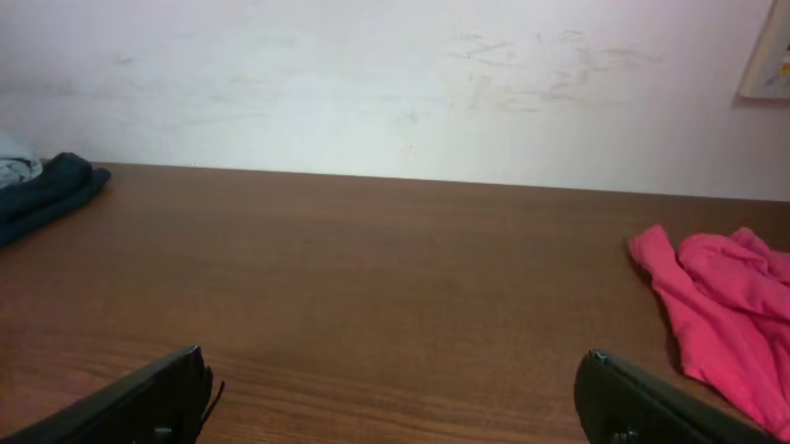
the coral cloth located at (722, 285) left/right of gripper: right
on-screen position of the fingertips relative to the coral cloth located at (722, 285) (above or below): below
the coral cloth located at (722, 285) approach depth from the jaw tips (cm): 23.5
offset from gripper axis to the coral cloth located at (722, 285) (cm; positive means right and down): [30.0, 13.2]
